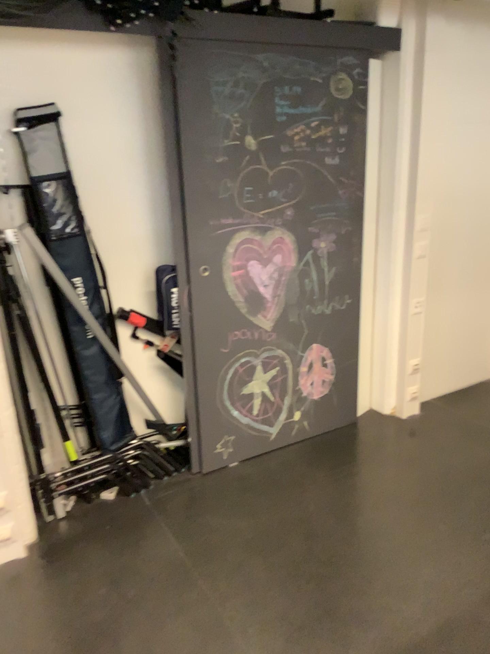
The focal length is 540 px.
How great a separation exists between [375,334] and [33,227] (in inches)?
76.9

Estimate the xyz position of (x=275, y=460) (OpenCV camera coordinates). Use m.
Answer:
(0.17, 0.74, 2.87)

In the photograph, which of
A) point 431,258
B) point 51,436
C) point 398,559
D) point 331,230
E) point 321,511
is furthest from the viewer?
point 431,258

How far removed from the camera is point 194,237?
2.43 metres

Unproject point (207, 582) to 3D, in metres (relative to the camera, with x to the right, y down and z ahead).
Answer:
(-0.14, 1.00, 2.06)

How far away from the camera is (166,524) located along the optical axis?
2398 millimetres

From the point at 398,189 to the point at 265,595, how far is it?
206 centimetres

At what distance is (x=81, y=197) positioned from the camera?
2.41m

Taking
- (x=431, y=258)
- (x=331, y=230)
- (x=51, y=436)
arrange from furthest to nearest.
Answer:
(x=431, y=258) → (x=331, y=230) → (x=51, y=436)

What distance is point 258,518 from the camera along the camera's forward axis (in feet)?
7.89

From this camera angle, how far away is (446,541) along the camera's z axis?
221cm

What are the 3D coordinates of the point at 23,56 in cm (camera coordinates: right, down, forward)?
(-89, -106, 217)

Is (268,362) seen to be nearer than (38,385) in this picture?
No

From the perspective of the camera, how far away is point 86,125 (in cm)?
236

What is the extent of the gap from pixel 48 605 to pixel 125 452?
2.65 ft

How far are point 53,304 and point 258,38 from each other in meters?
1.48

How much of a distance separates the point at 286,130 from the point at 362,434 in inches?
67.3

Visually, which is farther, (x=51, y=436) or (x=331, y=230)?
(x=331, y=230)

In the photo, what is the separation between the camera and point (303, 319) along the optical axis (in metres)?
2.85

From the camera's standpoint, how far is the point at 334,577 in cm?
205

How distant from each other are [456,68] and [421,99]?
35cm

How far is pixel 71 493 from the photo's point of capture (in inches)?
99.3
